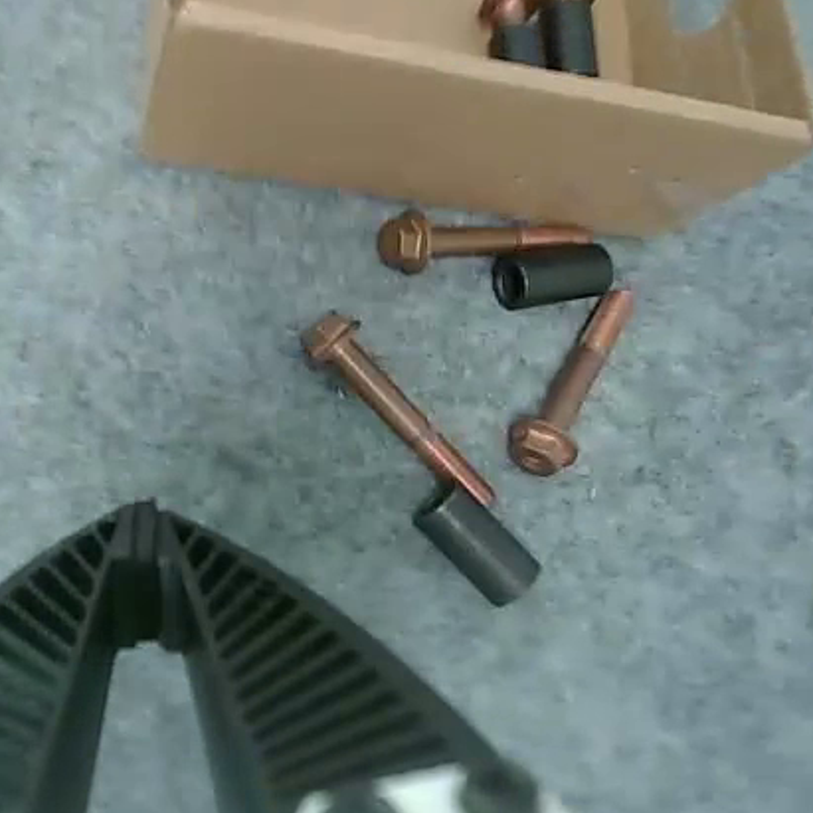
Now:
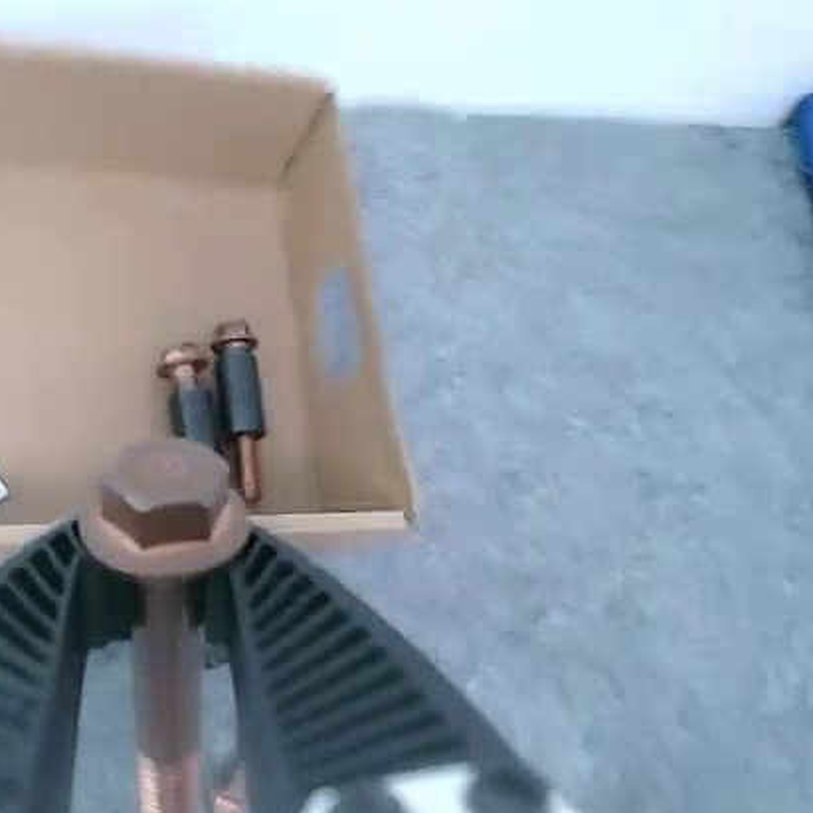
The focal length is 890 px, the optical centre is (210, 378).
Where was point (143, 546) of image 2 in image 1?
moved
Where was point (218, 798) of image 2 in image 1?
[533, 432]
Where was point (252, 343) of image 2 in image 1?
out of view
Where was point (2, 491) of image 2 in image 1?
hidden
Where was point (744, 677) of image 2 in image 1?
out of view
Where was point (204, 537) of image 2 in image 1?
moved
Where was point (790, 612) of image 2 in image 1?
out of view
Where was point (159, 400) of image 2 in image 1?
[474, 43]
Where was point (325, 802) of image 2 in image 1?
on the gripper
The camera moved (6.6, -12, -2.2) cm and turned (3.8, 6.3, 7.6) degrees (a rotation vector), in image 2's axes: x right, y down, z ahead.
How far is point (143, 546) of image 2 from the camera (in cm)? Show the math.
Match in image 1: it moved, so can't triangulate
Depth by eye ≈ 10.7 cm
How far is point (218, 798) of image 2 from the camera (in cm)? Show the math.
Match in image 1: (533, 432)
Lens distortion: small
Without the rotation = (533, 432) rotated by (-3.8, -6.3, -7.6) degrees = (435, 453)
Disparity in y = 453 - 798 = -345 px
Pixels from centre = 453 - 378 = 75 px
Depth = (focal length × move down - pixels from centre × move ahead) / disparity = (890 × (-12) - 75 × (-2.2)) / (-345) = (-10680 - (-165)) / (-345) = -10515 / (-345) = 30.5 cm
